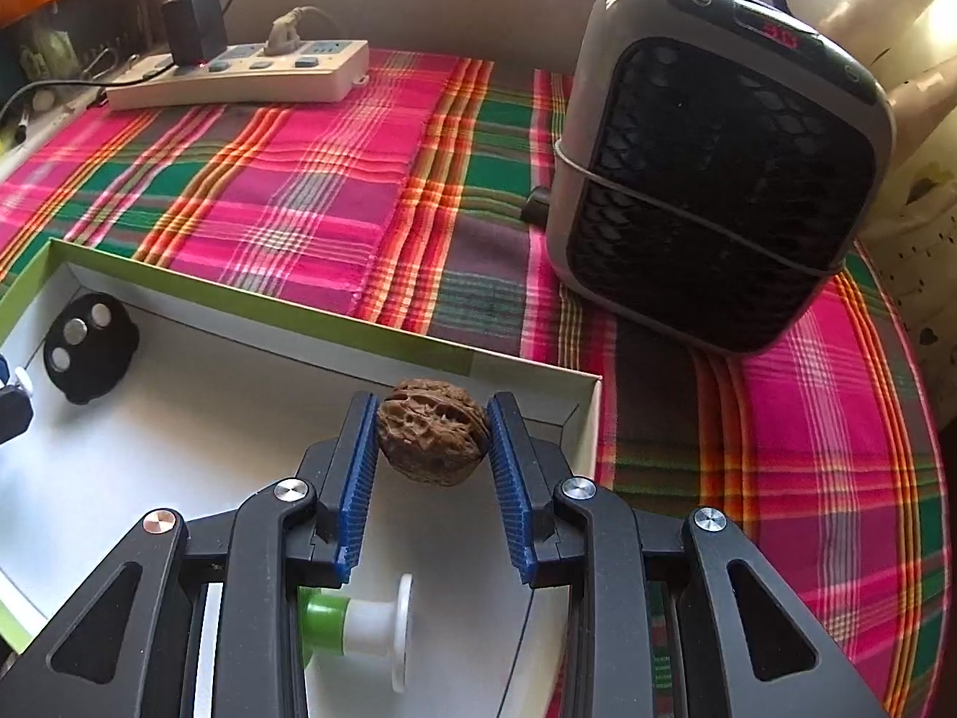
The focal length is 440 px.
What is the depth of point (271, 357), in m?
0.15
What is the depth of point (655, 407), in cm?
14.7
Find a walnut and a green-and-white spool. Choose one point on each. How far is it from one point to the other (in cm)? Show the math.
Walnut: pixel (434, 442), depth ~ 10.0 cm
Green-and-white spool: pixel (360, 621), depth ~ 7.9 cm
Difference in the image plane ~ 4.2 cm
Depth difference = 10.0 - 7.9 = 2.1 cm
Total distance = sqrt(difference in the image plane**2 + depth difference**2) = sqrt(4.2**2 + 2.1**2) = 4.7 cm
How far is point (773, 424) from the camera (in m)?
0.14
